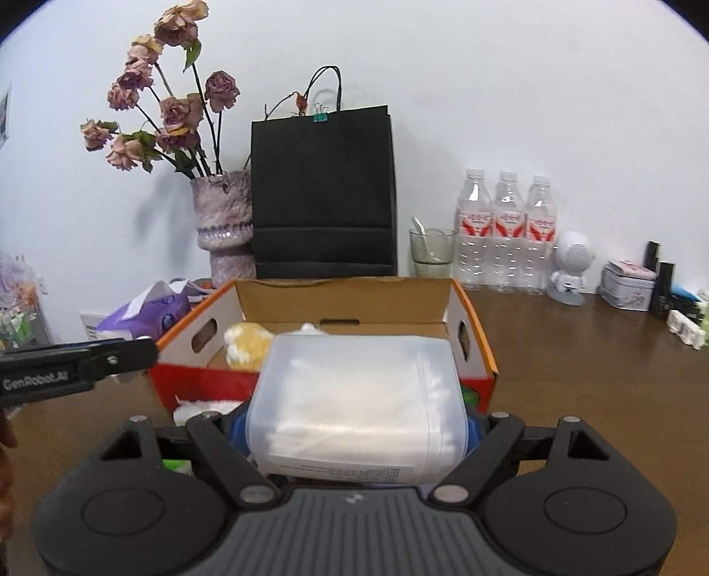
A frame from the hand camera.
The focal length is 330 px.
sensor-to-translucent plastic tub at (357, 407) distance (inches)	4.0
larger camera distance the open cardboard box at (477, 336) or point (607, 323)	point (607, 323)
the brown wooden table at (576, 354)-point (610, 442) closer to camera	point (610, 442)
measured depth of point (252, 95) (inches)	21.5
